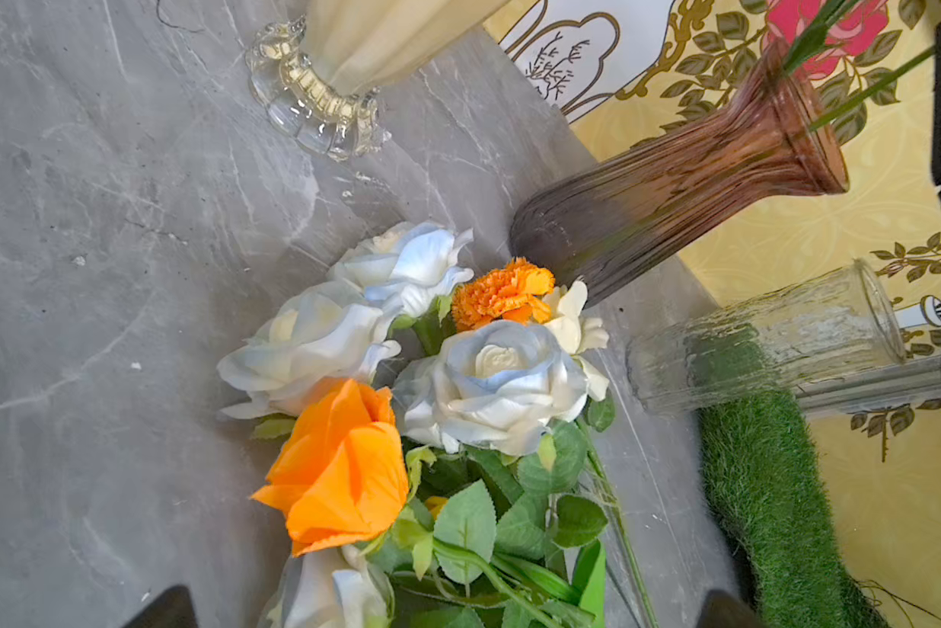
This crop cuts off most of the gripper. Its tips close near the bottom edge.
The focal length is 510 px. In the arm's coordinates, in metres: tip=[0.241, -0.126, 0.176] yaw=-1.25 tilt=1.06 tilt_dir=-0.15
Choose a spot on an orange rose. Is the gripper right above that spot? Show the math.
Orange rose: pixel (339, 476)
Spot straight below the gripper: (183, 591)
Error right in the picture ≈ 0.027 m
Error up in the picture ≈ 0.038 m
Picture right, in the arm's axes = (cos(yaw), sin(yaw)) = (cos(-1.25), sin(-1.25)) = (0.315, -0.949)
Picture up, in the arm's axes = (-sin(yaw), cos(yaw)) = (0.949, 0.315)
Move = error right · picture right + error up · picture up = 0.027 · (0.315, -0.949) + 0.038 · (0.949, 0.315) = (0.045, -0.014) m
Goal = tip + move = (0.241, -0.126) + (0.045, -0.014) = (0.286, -0.140) m
Distance to move = √(0.045² + (-0.014)²) = 0.047 m
Lined up (within 0.02 m)? 0.047 ≥ 0.02, so no
